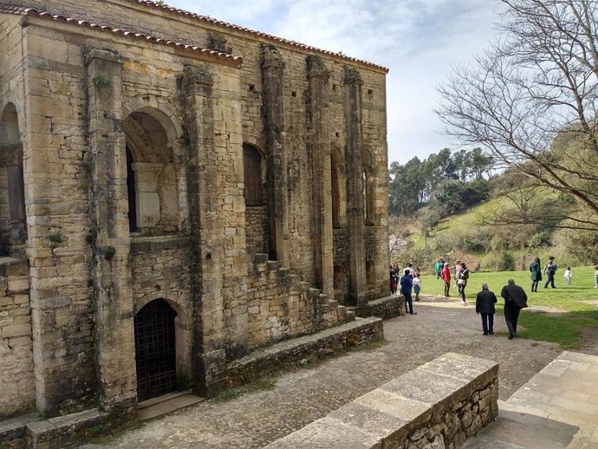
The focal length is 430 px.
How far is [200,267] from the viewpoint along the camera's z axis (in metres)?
8.80

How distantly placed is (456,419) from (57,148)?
291 inches

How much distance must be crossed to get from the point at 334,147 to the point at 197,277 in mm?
7960

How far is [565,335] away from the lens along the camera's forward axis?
1250 cm

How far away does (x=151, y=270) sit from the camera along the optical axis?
836 cm

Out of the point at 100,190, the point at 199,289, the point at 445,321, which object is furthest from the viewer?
the point at 445,321

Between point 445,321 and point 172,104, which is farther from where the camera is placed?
point 445,321

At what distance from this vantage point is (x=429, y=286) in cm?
2438

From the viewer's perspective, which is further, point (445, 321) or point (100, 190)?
point (445, 321)

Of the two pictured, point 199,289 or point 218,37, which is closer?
point 199,289

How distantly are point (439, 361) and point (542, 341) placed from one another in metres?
7.48

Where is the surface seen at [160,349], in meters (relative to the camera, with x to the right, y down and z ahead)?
(-2.91, 2.64, 9.05)

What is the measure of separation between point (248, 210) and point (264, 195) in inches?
29.5

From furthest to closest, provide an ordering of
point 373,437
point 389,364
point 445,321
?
point 445,321 > point 389,364 > point 373,437

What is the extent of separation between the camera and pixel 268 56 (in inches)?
497

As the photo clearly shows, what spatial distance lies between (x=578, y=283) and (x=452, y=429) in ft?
65.6

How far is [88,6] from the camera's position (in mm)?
9609

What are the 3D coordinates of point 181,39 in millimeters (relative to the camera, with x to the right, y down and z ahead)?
(-3012, -4746, 11008)

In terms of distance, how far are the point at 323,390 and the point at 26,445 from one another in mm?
5339

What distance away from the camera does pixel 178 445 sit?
22.4ft

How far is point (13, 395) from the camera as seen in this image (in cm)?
715

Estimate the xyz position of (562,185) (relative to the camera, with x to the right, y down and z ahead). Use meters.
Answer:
(7.88, -1.16, 12.86)

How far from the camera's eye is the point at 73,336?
24.3ft
